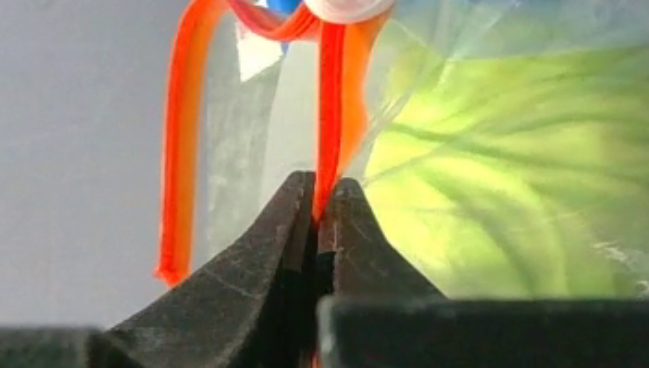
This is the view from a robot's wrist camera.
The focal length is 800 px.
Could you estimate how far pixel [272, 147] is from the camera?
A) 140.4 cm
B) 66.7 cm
B
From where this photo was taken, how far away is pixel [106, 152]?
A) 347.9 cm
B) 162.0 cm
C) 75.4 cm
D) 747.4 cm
C
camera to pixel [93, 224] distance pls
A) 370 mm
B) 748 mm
B
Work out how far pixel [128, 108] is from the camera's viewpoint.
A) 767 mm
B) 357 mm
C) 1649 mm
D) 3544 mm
A
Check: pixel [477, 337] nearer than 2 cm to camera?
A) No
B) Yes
A
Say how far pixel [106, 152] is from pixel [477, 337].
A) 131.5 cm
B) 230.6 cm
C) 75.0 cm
C
